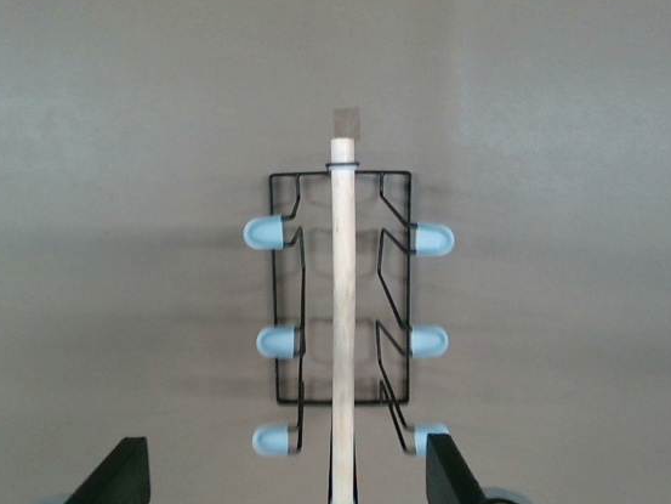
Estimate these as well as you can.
[INFO] the surface at (487, 41) distance to camera: 43.1 centimeters
[INFO] depth to the surface at (499, 140): 44.1 centimeters
[INFO] depth reading for the surface at (499, 456): 47.7 centimeters
